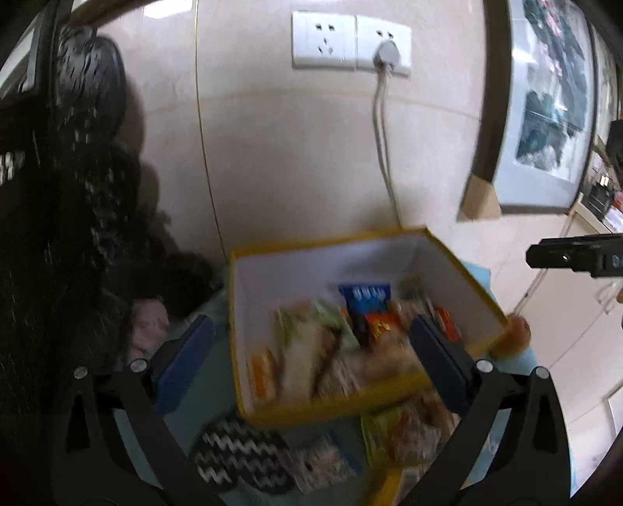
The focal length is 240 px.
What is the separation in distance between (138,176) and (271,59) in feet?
0.74

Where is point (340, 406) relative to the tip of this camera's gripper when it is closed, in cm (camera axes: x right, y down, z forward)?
(2.7, 10.9, 5.1)

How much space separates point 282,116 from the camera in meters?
0.29

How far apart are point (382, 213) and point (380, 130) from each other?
0.15 m

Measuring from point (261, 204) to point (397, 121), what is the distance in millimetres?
249

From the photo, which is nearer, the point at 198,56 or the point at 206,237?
the point at 198,56

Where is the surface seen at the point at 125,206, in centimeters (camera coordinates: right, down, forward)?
(-24.2, -5.4, 24.0)

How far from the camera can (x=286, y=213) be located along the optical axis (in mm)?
383

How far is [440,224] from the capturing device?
0.45 meters

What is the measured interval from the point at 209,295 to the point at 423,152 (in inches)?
16.66

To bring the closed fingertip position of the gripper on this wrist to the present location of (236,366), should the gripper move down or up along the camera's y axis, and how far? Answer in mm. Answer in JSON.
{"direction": "down", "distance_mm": 73}

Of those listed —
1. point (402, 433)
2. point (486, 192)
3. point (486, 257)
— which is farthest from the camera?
point (486, 257)

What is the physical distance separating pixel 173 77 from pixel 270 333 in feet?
1.27

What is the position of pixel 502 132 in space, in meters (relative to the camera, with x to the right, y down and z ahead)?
(0.337, -0.203, 0.284)

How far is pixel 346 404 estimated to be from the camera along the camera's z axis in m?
0.18

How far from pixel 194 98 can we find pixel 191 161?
9.4cm

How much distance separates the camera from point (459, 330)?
29.9 cm

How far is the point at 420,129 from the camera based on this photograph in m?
0.32

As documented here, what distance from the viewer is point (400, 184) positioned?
14.98 inches

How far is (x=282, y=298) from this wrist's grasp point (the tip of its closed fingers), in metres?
0.27

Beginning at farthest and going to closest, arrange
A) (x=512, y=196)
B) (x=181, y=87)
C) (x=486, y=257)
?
(x=486, y=257), (x=512, y=196), (x=181, y=87)

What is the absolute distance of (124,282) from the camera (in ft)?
0.99

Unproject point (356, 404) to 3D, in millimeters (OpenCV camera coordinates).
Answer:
(44, 151, 192)

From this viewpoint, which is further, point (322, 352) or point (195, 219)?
point (195, 219)

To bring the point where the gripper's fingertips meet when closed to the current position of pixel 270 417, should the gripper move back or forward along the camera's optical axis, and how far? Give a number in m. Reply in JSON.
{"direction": "forward", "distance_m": 0.033}

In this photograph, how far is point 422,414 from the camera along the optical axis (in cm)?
22.1

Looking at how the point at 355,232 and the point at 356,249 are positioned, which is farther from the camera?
the point at 355,232
